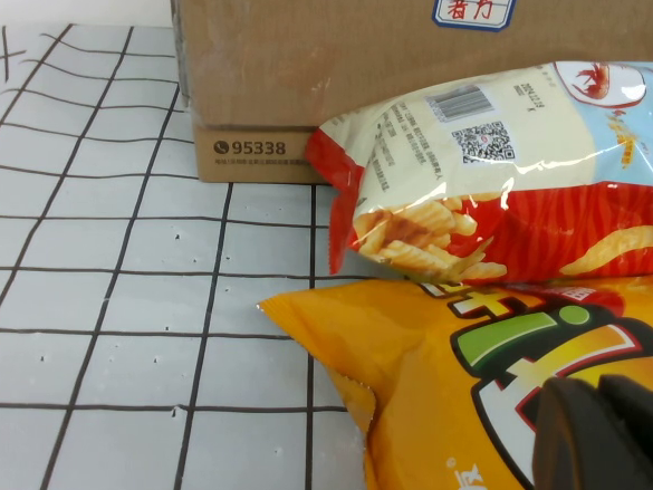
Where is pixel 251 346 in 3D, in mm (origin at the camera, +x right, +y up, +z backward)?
(-34, -46, -303)

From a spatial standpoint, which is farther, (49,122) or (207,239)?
(49,122)

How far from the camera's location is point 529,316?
23.5 cm

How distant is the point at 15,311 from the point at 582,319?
24.3 cm

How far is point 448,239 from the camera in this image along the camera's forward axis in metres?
0.254

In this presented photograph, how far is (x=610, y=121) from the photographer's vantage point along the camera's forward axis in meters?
0.267

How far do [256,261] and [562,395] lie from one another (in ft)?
0.835

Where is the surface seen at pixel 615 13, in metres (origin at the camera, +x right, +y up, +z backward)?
(0.142, 0.113, -0.335)

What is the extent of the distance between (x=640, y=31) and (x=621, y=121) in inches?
4.08

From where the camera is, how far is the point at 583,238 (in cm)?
25.6

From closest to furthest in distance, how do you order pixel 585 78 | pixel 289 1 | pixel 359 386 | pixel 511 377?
pixel 511 377, pixel 359 386, pixel 585 78, pixel 289 1

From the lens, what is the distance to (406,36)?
334mm

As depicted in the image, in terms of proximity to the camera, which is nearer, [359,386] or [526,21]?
[359,386]

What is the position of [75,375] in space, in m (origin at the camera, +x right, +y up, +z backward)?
(-0.106, -0.055, -0.286)

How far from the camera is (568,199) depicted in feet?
0.830

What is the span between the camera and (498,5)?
12.86 inches

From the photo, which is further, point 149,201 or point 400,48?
point 149,201

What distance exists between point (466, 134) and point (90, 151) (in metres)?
0.248

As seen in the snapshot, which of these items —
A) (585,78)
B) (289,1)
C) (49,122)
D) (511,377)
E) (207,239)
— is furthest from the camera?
(49,122)

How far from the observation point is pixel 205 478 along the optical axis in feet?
0.828

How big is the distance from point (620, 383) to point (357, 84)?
0.879 feet

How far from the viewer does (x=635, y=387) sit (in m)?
0.105
